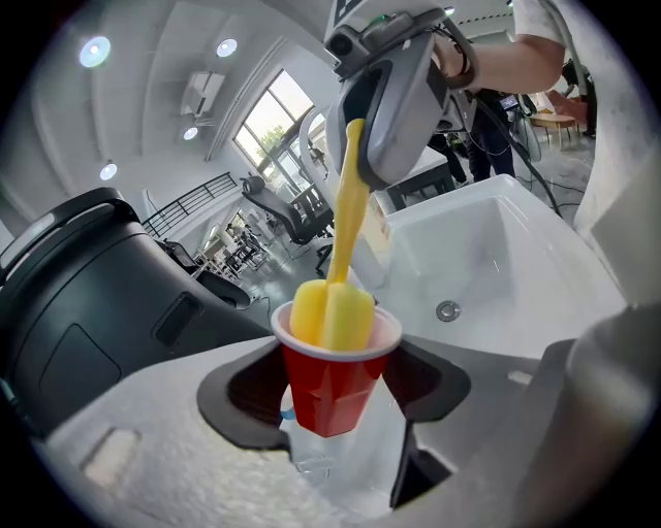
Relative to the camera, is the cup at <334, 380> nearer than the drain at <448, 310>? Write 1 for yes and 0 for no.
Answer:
1
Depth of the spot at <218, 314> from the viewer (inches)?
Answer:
12.3 in
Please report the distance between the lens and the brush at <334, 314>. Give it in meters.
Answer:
0.059 m
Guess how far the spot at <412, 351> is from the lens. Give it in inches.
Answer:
2.8 in
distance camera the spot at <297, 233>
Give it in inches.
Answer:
51.5 in
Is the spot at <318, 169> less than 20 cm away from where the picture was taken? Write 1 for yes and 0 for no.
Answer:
0
